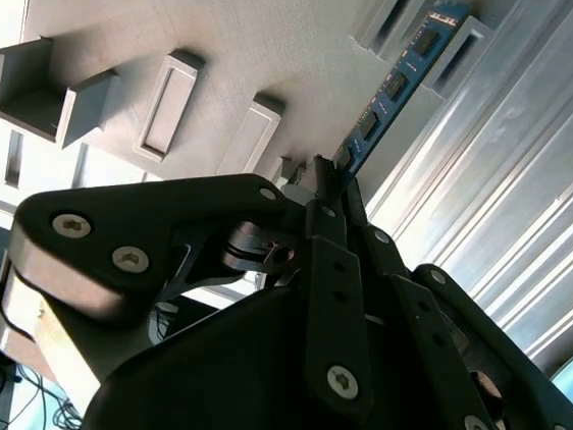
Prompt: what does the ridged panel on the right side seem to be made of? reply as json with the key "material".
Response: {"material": "metal"}

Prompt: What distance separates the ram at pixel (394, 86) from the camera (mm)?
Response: 146 millimetres

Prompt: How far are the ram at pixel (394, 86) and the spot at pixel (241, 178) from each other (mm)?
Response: 69 millimetres

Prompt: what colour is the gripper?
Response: the gripper is black.

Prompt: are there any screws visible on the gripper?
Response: yes, several

